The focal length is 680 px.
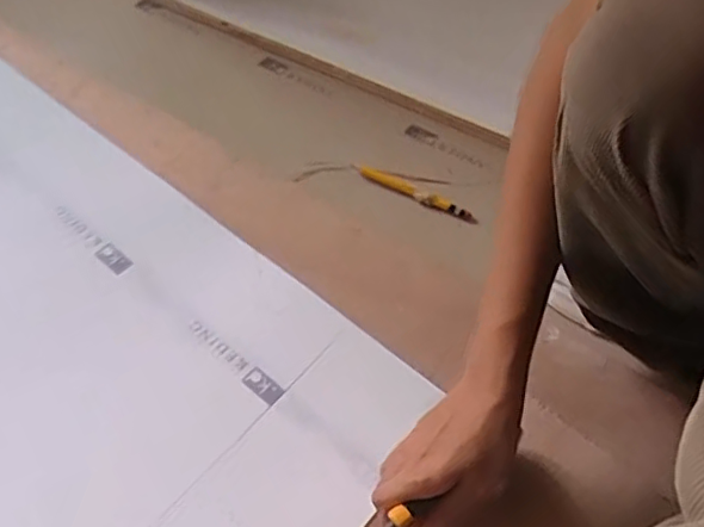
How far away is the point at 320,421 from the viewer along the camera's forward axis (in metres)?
0.599

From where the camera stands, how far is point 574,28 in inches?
16.76

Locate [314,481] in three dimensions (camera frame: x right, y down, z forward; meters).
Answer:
(-0.032, 0.185, 0.574)

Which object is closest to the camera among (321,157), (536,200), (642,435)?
(536,200)

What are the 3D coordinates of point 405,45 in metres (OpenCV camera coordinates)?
(0.077, -0.314, 0.975)

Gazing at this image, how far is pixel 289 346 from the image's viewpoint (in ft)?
2.083

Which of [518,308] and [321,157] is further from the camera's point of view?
[321,157]

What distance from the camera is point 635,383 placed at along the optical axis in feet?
2.005

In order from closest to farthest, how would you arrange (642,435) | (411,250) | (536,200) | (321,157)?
(536,200) < (642,435) < (411,250) < (321,157)

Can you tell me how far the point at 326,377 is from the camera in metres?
0.617

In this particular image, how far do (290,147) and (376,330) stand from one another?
0.259m

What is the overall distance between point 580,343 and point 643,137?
1.362 feet

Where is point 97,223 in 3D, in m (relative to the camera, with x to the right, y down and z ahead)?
(-0.267, -0.042, 0.709)

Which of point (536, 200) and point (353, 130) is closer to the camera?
point (536, 200)

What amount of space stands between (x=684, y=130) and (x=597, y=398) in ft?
1.268

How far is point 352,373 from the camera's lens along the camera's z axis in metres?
0.622

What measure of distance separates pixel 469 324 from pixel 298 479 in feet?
0.704

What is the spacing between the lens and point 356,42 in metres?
0.932

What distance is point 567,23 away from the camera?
0.429m

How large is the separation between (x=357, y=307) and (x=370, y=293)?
0.068 feet

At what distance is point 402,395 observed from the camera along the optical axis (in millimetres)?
611

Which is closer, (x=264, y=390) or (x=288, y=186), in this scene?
(x=264, y=390)

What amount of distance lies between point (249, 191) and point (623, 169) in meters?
0.506
